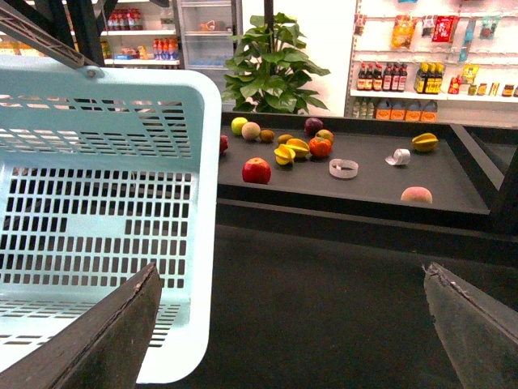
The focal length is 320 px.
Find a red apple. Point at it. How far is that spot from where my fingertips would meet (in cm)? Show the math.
Where the fingertips would meet: pixel (284, 270), depth ≈ 10.0 cm
Red apple: pixel (256, 172), depth ≈ 103.5 cm
Ahead = object depth - fingertip depth = 103.5 - 10.0 = 93.5 cm
Right of the fingertips ≈ -1.6 cm
Down from the fingertips ≈ -10.6 cm
Total distance = √(ahead² + right² + down²) = √(93.5² + (-1.6)² + (-10.6)²) = 94.1 cm
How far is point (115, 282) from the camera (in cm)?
46.0
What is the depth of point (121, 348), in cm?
7.7
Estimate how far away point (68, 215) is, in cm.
46.8
